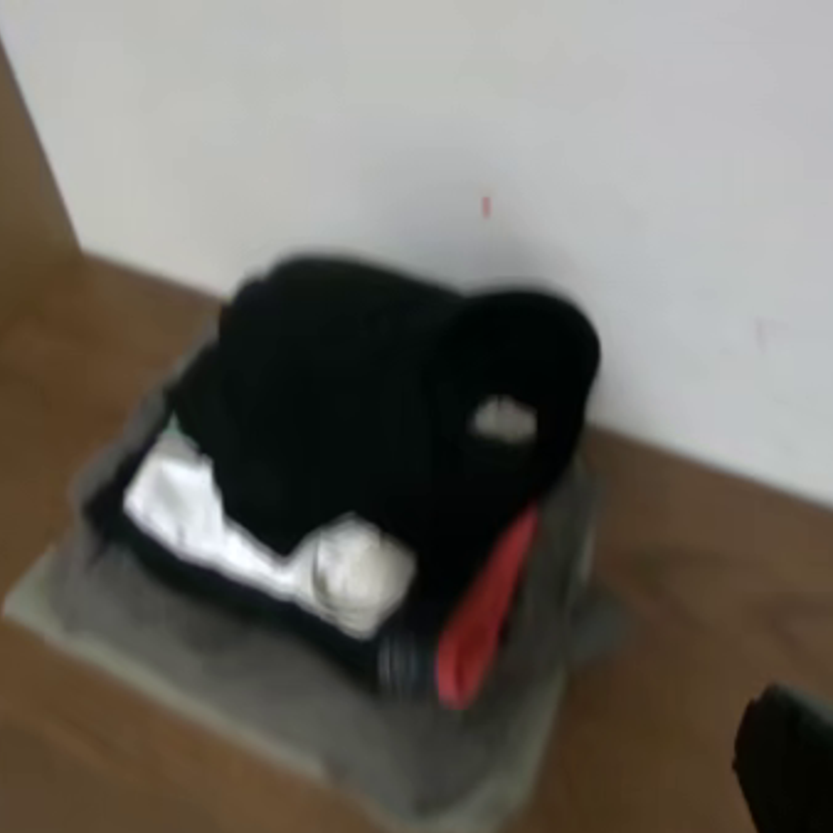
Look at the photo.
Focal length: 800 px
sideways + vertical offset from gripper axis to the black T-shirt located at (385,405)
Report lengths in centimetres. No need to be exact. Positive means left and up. -1, -10
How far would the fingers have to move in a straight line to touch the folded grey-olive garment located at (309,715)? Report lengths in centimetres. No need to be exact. 35
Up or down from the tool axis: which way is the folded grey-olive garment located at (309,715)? down
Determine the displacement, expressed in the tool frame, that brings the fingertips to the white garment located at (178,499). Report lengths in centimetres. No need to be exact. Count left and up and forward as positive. 11, -16, 33
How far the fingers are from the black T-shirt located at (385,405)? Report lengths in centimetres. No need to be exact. 35
